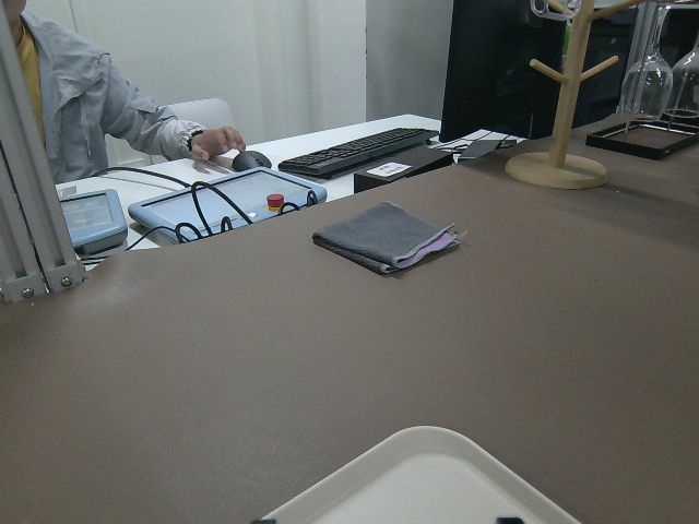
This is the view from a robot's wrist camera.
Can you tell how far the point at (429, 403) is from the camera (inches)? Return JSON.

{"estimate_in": 14}

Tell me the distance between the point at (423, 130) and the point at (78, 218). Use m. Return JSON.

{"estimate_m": 0.87}

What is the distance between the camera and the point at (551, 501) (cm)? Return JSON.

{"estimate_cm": 26}

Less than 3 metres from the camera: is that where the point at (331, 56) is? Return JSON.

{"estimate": true}

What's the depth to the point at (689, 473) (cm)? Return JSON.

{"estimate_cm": 29}

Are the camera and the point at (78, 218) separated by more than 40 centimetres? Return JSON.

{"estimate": true}

